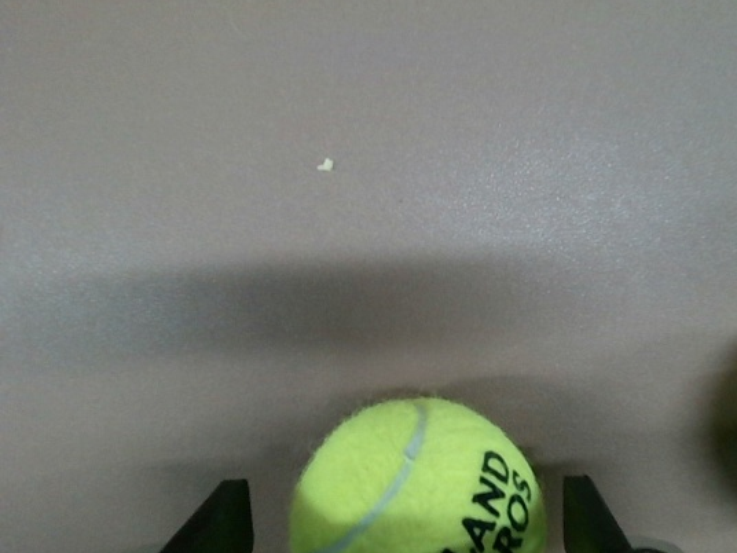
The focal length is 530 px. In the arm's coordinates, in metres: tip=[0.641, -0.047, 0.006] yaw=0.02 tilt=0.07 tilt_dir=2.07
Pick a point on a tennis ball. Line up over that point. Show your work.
Tennis ball: pixel (417, 515)
Where the gripper would land: (408, 490)
Offset right in the picture ≈ 0.006 m
Offset up in the picture ≈ 0.014 m (measured in the arm's xy plane; from this camera angle, the point appears below the landing spot)
Picture right, in the arm's axes = (cos(yaw), sin(yaw)) = (cos(0.02), sin(0.02)) = (1.000, 0.020)
Picture up, in the arm's axes = (-sin(yaw), cos(yaw)) = (-0.020, 1.000)
Move = offset right × picture right + offset up × picture up = 0.006 × (1.000, 0.020) + 0.014 × (-0.020, 1.000) = (0.006, 0.014) m
Goal = tip + move = (0.641, -0.047) + (0.006, 0.014) = (0.647, -0.033) m
Length of the move = √(0.006² + 0.014²) = 0.015 m
Lined up to begin with (within 0.02 m)? 0.015 < 0.02, so yes
